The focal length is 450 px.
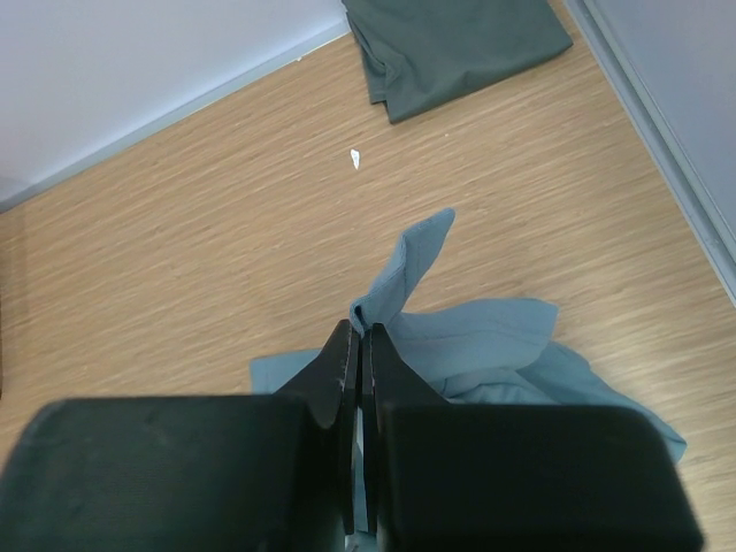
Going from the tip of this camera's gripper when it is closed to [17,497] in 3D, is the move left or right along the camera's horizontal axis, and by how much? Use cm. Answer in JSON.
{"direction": "left", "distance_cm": 2.1}

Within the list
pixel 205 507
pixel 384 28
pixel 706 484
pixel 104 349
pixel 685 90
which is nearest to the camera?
pixel 205 507

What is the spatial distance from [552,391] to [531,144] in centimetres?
27.3

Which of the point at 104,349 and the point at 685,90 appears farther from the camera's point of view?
the point at 104,349

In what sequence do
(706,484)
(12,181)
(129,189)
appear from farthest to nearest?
(12,181), (129,189), (706,484)

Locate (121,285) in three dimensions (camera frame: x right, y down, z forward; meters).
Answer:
(-0.359, 0.015, 0.646)

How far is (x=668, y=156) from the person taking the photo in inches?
18.39

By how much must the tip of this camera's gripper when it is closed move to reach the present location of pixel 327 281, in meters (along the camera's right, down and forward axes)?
(-0.049, -0.011, 0.398)

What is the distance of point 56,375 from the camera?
64.5 centimetres

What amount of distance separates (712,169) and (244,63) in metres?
0.610

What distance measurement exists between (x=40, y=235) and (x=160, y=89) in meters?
0.312

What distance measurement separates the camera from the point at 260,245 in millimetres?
589

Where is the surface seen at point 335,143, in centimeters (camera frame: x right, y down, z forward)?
(-4.5, -17.4, 59.0)

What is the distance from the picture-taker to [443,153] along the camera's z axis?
0.540 metres

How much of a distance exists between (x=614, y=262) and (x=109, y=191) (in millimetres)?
707

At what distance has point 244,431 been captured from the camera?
0.033 m

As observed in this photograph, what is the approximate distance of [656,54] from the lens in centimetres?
45.9

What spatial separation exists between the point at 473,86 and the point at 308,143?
22.1 centimetres

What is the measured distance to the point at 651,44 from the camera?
461 millimetres

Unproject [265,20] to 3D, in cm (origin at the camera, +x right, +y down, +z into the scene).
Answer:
(-14.3, -34.9, 61.1)

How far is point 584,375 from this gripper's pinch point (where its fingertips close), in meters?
0.349

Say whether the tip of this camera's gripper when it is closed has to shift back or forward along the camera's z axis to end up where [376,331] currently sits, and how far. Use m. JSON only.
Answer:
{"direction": "back", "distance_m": 0.021}

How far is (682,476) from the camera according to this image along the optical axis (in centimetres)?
39.8

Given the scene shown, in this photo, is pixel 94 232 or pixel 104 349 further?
pixel 94 232

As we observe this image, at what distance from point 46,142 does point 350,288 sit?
55.4 centimetres

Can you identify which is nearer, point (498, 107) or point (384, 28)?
point (498, 107)

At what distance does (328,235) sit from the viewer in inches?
22.14
